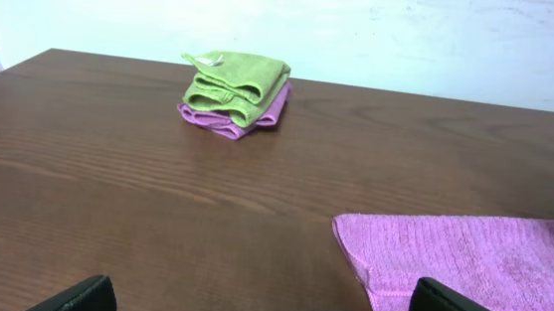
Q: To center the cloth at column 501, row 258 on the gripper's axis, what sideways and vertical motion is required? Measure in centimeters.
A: 22.7 cm to the right and 12.6 cm down
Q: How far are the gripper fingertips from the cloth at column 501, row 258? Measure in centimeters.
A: 30.9 cm
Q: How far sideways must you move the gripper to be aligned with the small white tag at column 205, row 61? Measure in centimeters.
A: 7.6 cm to the left
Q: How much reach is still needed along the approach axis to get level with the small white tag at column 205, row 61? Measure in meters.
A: 0.404 m
